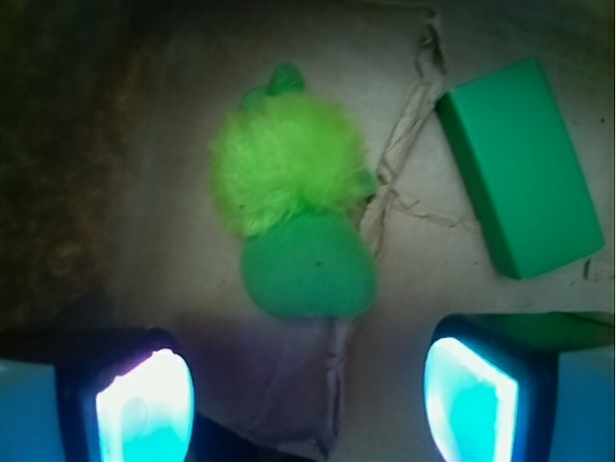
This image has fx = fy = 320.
<question>How much distance separates the camera from the surface at column 231, row 71? Reply in plain English.</question>
<answer>Roughly 11.4 cm.</answer>
<question>Under 20 cm from the camera, the green animal at pixel column 294, row 225?</question>
<answer>Yes</answer>
<question>What is the depth value of the surface at column 148, row 145? Reply in plain English.</question>
<answer>Around 11.7 cm.</answer>
<question>What's the depth to the surface at column 558, row 288? Reply in plain English.</question>
<answer>10.3 cm or so.</answer>
<question>Along the viewing direction, how far away is the surface at column 233, row 266? Reply in plain English.</question>
<answer>The camera is 11.5 cm from the surface at column 233, row 266.</answer>
<question>how far is the surface at column 148, row 145 from the surface at column 233, row 266 in real life
Reply in plain English.</question>
<answer>Around 5.5 cm.</answer>
